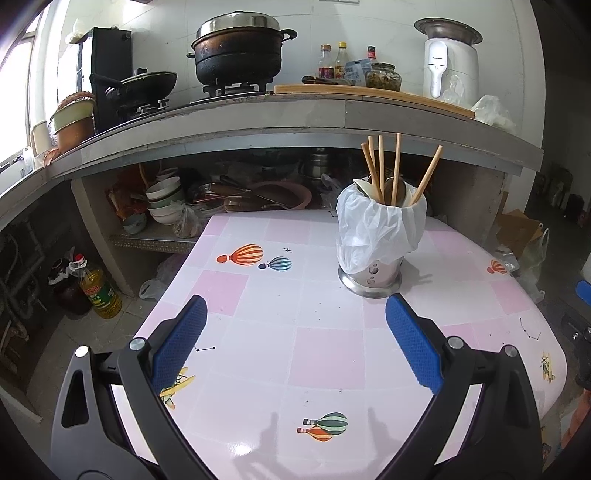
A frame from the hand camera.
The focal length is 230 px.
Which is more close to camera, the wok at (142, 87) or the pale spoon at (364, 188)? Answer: The pale spoon
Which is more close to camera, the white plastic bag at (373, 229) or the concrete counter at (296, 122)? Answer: The white plastic bag
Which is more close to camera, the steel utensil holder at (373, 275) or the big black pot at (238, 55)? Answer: The steel utensil holder
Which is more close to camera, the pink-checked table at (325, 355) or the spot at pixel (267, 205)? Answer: The pink-checked table at (325, 355)
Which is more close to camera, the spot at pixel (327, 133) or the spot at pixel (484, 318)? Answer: The spot at pixel (484, 318)
